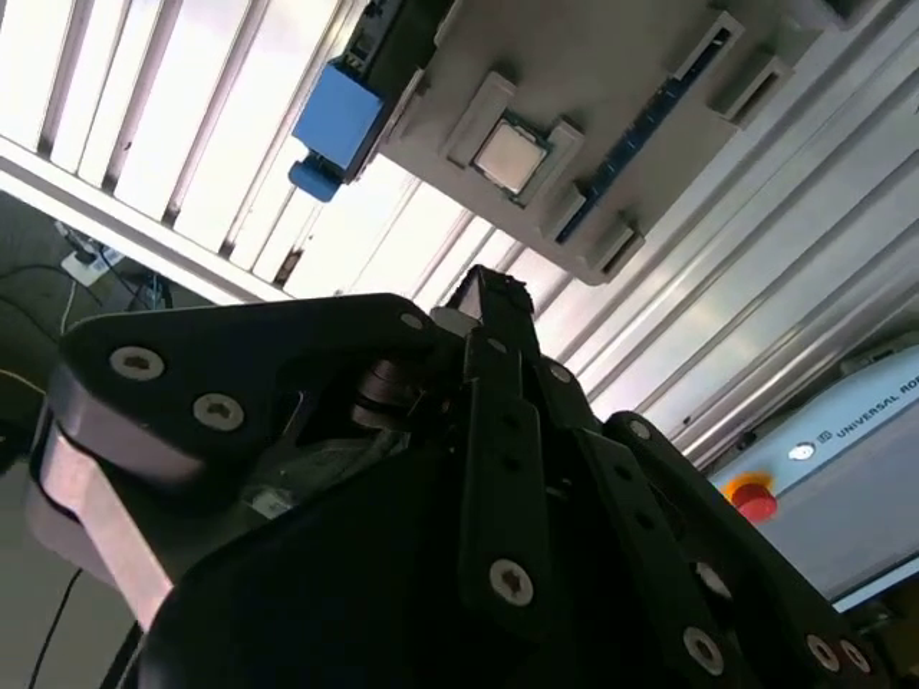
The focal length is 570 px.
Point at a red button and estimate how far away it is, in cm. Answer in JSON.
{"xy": [751, 498], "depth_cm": 41.1}
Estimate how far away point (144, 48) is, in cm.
31.8
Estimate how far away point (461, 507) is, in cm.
7.4
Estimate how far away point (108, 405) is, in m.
0.067
